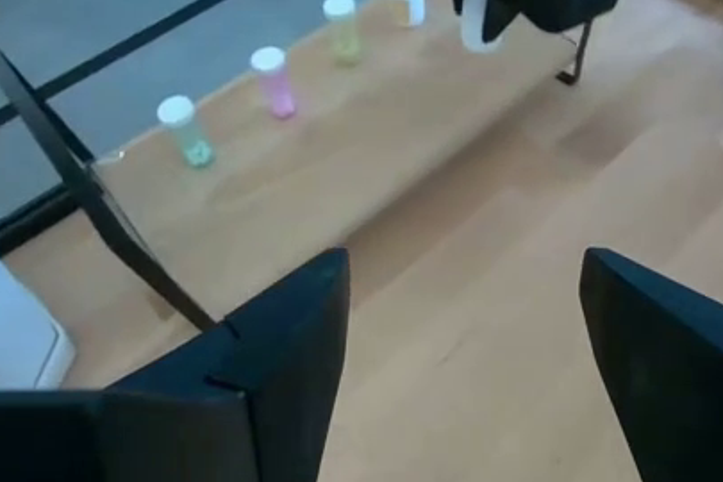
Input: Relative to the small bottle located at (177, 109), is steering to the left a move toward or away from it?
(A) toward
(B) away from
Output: A
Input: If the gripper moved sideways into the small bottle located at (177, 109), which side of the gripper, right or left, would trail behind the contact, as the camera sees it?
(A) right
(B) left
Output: A
